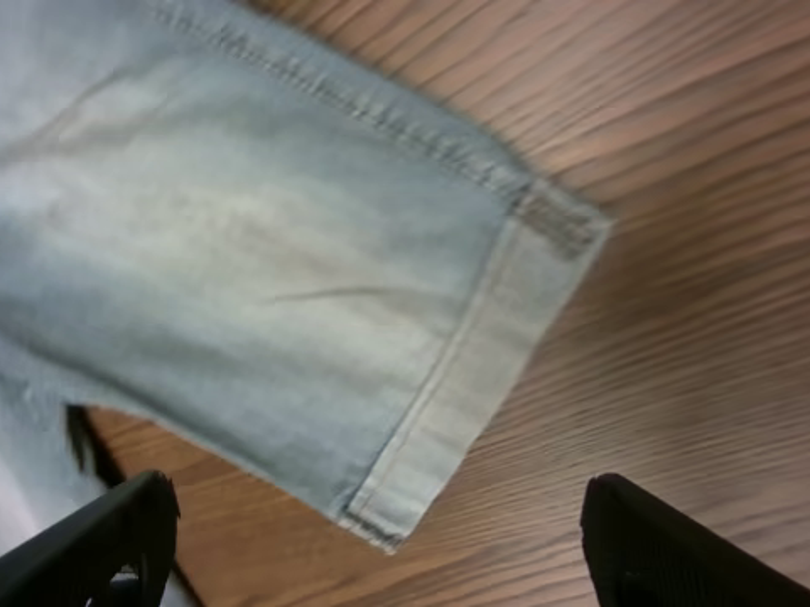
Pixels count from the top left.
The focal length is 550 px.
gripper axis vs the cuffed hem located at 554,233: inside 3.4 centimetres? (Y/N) N.
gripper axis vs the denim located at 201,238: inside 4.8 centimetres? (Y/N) N.
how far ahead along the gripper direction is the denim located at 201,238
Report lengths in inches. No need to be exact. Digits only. 8
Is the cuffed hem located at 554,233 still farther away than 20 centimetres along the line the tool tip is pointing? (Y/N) N.
